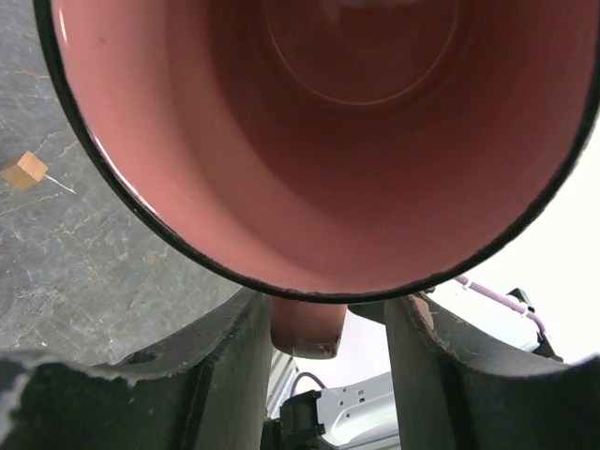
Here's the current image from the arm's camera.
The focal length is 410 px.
What's the depth to the spot at pixel (498, 356), in centimeters?
6.9
what depth is the spot at pixel (258, 152) at
In centimeters, please.
11.1
Estimate how far from the lens the spot at pixel (397, 68) is. In centimeters, please.
13.2
Depth to the spot at pixel (314, 409), please. In centimeters, please.
54.7
